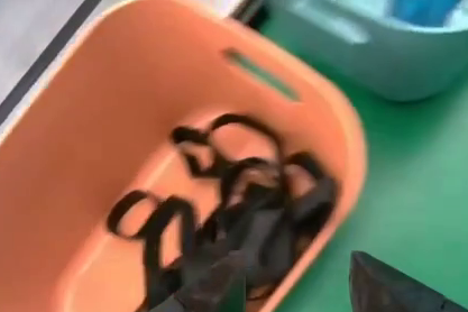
[INFO] the orange basket at x=20, y=269 vertical displacement from end effector boresight, wrist camera: 3.4 inches down
[INFO] the orange basket at x=20, y=269 offset left or right of the jaws: 7.8 inches left
[INFO] end effector to the orange basket at x=20, y=269 axial: 5.7 inches
